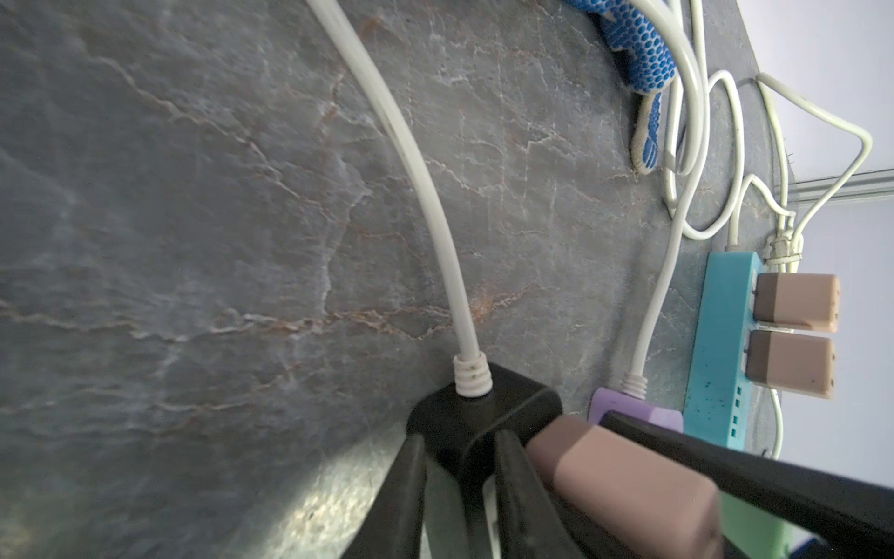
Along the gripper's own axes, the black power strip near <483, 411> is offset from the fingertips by 11 millimeters right, 4 millimeters up and 12 millimeters forward.
